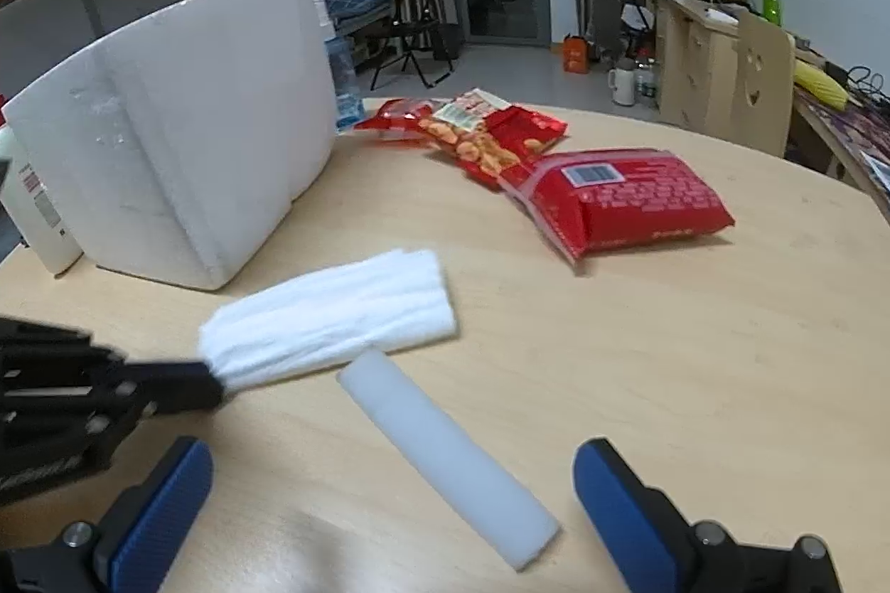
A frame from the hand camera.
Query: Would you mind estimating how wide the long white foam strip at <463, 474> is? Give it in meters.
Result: 0.022m
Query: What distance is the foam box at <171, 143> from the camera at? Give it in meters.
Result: 0.183m
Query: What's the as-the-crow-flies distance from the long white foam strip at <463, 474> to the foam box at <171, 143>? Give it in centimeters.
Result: 19.6cm
